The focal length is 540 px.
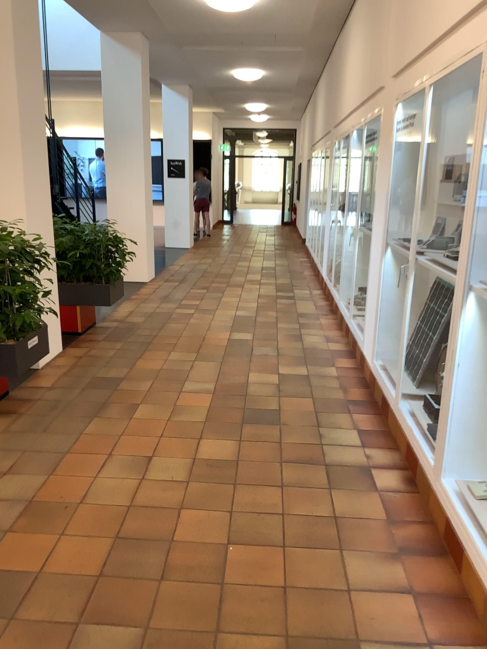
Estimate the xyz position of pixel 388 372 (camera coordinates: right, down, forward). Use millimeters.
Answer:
(1030, 391, 3844)

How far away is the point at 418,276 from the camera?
10.9 feet

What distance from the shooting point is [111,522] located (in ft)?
8.32

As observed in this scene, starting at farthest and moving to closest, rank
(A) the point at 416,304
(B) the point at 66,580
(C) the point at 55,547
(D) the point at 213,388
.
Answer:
(D) the point at 213,388 → (A) the point at 416,304 → (C) the point at 55,547 → (B) the point at 66,580

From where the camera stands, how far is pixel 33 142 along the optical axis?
14.2 feet

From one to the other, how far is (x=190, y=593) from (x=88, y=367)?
8.86 feet

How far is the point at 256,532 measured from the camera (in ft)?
8.20

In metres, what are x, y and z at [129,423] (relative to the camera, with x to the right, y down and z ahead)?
(-0.74, 0.70, 3.57)

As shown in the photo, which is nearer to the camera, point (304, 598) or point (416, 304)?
point (304, 598)

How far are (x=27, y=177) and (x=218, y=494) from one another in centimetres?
300

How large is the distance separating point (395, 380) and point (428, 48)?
6.59 ft

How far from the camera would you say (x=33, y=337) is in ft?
12.1

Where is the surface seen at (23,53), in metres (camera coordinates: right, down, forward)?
(-1.69, -2.04, 4.19)

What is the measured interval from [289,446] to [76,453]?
49.7 inches

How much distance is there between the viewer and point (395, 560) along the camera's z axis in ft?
7.68

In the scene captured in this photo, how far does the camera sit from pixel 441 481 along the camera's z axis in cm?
263

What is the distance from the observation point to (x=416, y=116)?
3957mm

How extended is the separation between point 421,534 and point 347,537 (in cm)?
35

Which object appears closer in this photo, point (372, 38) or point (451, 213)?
point (451, 213)

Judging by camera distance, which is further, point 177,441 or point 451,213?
point 451,213

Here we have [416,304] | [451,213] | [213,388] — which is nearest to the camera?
[416,304]

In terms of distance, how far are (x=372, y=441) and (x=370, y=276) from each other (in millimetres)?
1667

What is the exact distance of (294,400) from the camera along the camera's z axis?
4.00 m
